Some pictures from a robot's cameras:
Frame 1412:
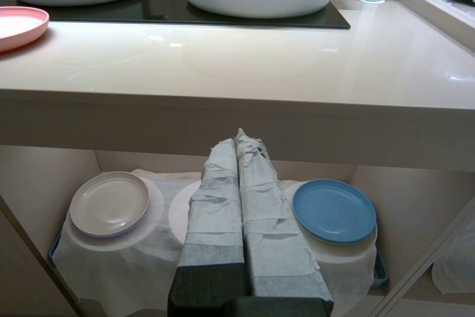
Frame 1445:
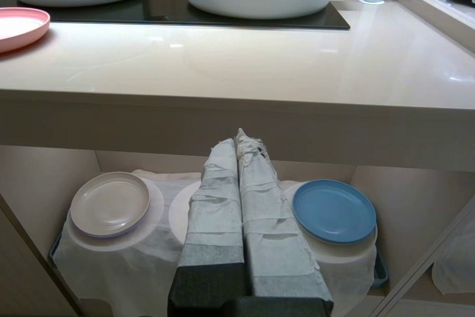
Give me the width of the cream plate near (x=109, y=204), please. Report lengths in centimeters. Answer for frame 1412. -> approximately 19.0 cm
